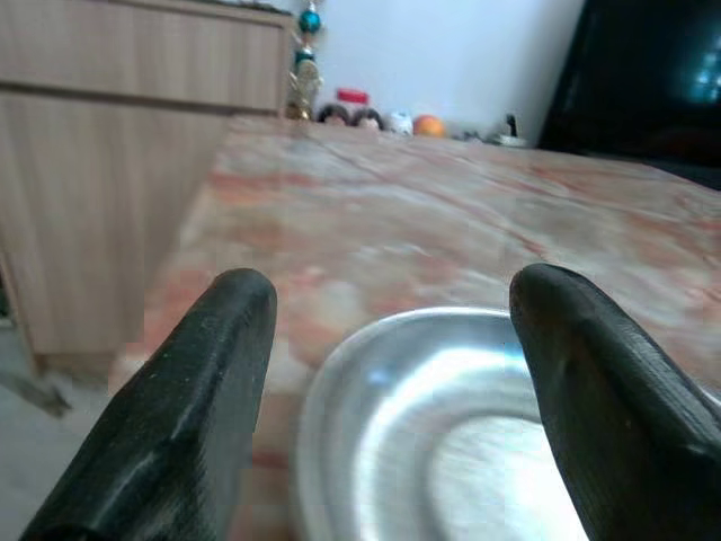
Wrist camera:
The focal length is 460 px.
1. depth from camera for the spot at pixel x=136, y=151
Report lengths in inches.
around 34.6 inches
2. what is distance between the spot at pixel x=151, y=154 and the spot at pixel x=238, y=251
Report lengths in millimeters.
around 690 millimeters
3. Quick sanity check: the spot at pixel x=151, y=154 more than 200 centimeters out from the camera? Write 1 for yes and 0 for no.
0
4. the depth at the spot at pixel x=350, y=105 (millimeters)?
around 1300 millimeters
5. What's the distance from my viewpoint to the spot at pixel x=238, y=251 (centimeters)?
around 31.9 centimeters
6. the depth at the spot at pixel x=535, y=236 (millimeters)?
around 442 millimeters
